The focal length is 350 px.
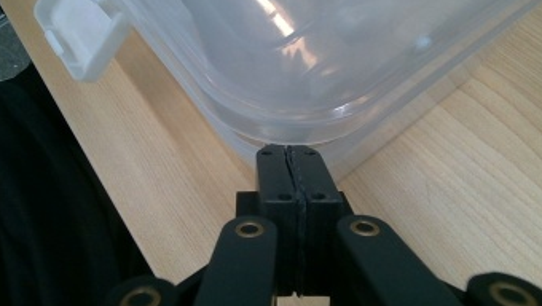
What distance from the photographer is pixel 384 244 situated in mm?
65

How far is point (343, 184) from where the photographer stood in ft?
0.729

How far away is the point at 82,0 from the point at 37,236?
16.3 centimetres

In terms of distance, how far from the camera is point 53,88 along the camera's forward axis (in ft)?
0.865

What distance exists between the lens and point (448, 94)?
0.235 metres

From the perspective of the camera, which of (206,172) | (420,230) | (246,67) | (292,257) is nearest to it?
(292,257)

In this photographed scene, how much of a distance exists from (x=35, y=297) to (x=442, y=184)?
0.272 metres

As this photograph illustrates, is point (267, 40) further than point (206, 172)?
Yes

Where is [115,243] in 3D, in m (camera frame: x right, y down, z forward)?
(-0.126, 0.073, 0.276)

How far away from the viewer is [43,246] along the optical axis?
23.7 centimetres

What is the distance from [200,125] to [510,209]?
0.201 m

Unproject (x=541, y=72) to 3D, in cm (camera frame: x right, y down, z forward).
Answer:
(17.9, -5.3, 23.5)

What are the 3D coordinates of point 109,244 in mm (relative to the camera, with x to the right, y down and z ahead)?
(-130, 74, 274)

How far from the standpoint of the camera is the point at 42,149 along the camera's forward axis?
0.927 ft

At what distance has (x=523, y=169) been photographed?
216 mm

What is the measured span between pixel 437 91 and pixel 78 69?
0.736ft

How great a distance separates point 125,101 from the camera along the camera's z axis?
25.4 centimetres

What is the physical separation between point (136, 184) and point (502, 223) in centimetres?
22.9

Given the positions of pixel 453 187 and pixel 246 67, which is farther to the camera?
pixel 246 67

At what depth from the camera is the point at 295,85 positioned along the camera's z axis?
246mm

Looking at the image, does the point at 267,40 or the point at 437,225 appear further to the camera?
the point at 267,40

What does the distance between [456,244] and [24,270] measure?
0.275m

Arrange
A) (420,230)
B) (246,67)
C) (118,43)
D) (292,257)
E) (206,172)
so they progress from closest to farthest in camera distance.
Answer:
(292,257)
(118,43)
(420,230)
(206,172)
(246,67)
